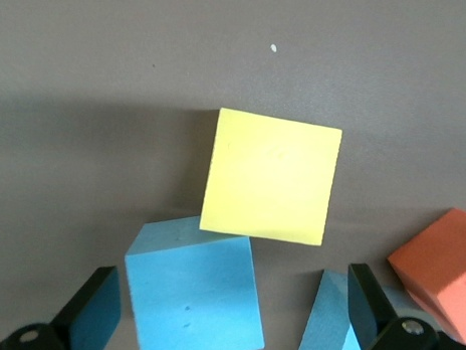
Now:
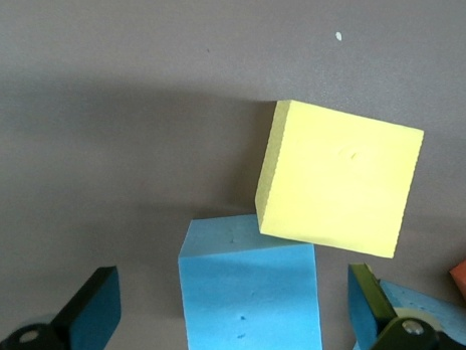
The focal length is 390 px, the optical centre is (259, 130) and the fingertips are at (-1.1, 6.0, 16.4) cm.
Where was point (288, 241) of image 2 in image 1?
[227, 235]
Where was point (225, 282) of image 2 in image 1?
[169, 276]
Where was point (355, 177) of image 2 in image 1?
[282, 174]
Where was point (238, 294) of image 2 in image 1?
[182, 286]
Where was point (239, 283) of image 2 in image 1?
[183, 276]
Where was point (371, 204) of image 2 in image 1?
[298, 198]
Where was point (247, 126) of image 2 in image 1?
[193, 133]
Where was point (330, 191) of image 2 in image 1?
[261, 188]
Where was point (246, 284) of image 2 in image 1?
[189, 276]
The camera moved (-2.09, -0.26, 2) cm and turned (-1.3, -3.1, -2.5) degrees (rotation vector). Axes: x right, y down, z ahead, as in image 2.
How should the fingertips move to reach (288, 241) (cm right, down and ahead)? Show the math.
Match in image 1: (227, 235)
Lens distortion: small
Corrected for the turn = (227, 235) rotated by (1.3, 3.1, 2.5) degrees = (244, 224)
Parallax in x = 244 - 288 = -44 px
Pixels from centre = 244 - 259 = -15 px
Depth = (focal length * move right - pixels from centre * move ahead) / parallax = (390 * (-2.09) - (-15) * 2) / (-44) = (-815.1 - (-30)) / (-44) = -785.1 / (-44) = 17.8 cm
Right of the camera = (x - centre x) * depth / focal length = (288 - 259) * 17.8 / 390 = 1.3 cm
Down from the camera = (y - centre y) * depth / focal length = (241 - 130) * 17.8 / 390 = 5.1 cm
From the fingertips = (right, down, depth) - fingertips = (1.3, 5.1, 17.8) - (-1.1, 6.0, 16.4) = (2.4, -0.9, 1.4) cm
Between the fingers? maybe
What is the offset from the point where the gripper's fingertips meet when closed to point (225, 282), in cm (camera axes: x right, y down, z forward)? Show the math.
Match in image 1: (169, 276)
Lens distortion: small
Corrected for the turn = (169, 276) rotated by (1.3, 3.1, 2.5) degrees = (186, 261)
Parallax in x = 186 - 225 = -39 px
Pixels from centre = 186 - 259 = -73 px
Depth = (focal length * move right - pixels from centre * move ahead) / parallax = (390 * (-2.09) - (-73) * 2) / (-39) = (-815.1 - (-146)) / (-39) = -669.1 / (-39) = 17.2 cm
Right of the camera = (x - centre x) * depth / focal length = (225 - 259) * 17.2 / 390 = -1.5 cm
Down from the camera = (y - centre y) * depth / focal length = (282 - 130) * 17.2 / 390 = 6.7 cm
From the fingertips = (right, down, depth) - fingertips = (-1.5, 6.7, 17.2) - (-1.1, 6.0, 16.4) = (-0.4, 0.7, 0.8) cm
Between the fingers? maybe
